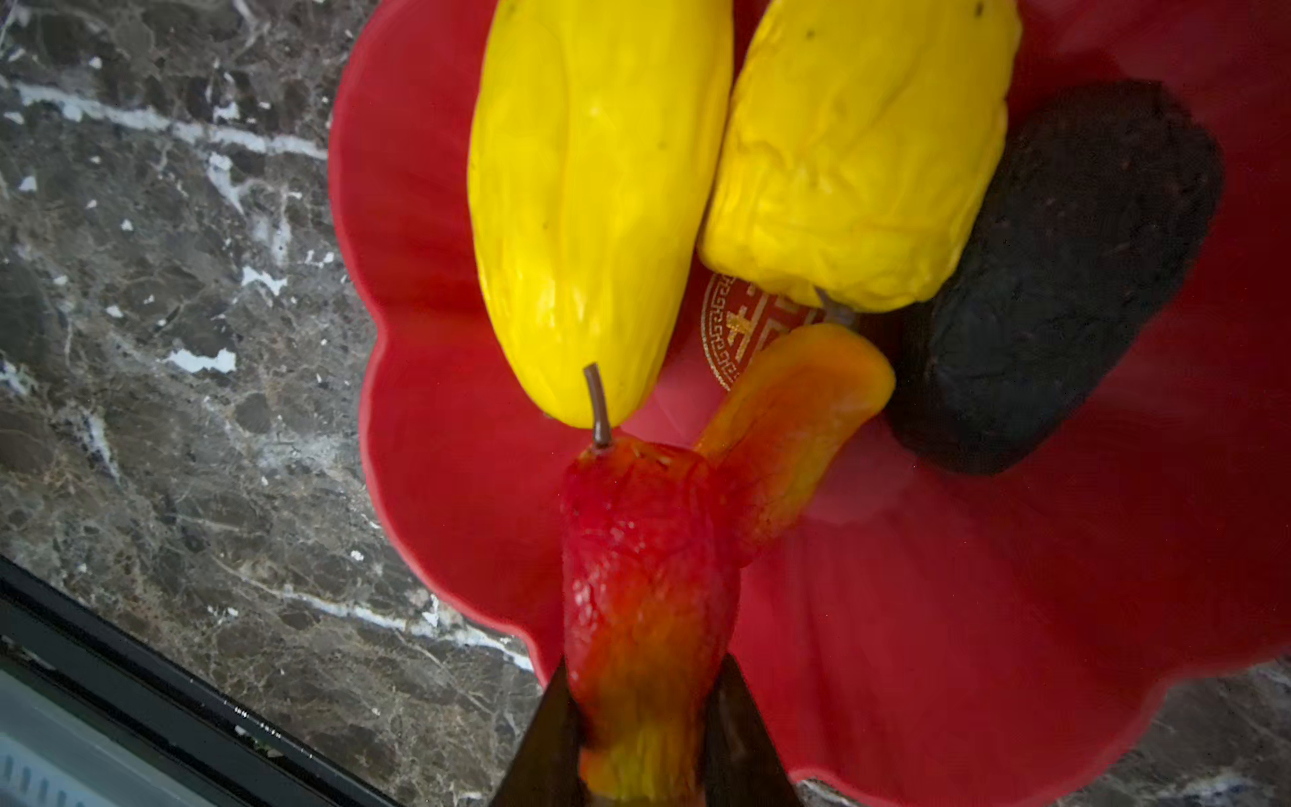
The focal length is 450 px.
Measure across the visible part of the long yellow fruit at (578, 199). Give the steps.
True size ≈ 5.4 cm
Edge pixels: (468, 180), (700, 221)
Size in the image = √((700 − 468)² + (221 − 180)²) = 236 px
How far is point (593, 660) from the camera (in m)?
0.070
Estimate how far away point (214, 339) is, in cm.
18.3
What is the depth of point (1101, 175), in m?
0.094
